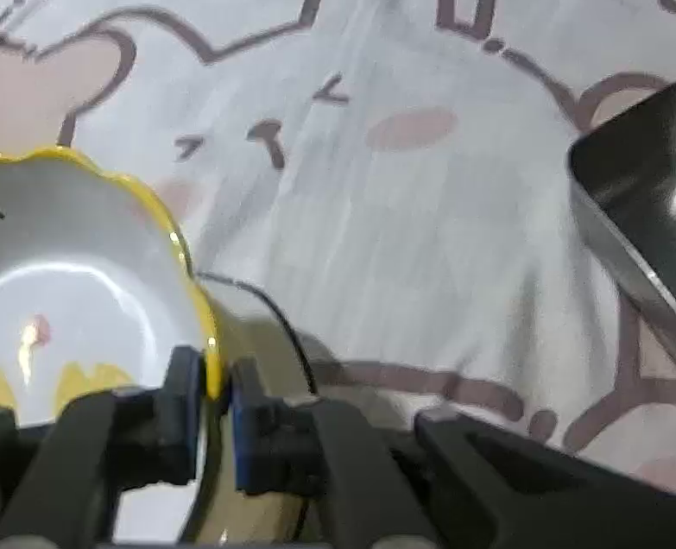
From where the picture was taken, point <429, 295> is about 11.4 inches away.
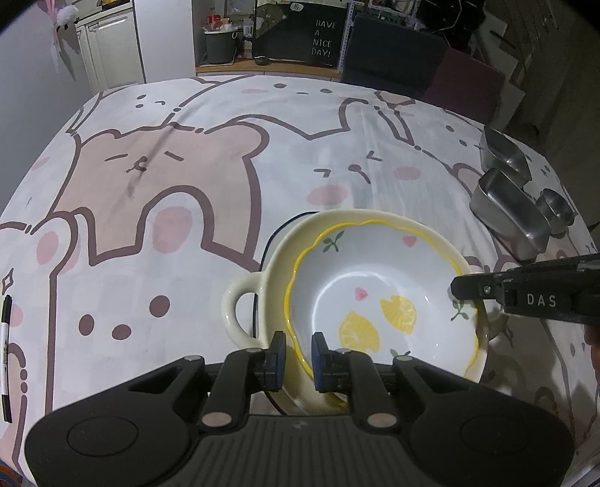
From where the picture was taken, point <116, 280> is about 9.3 inches away.
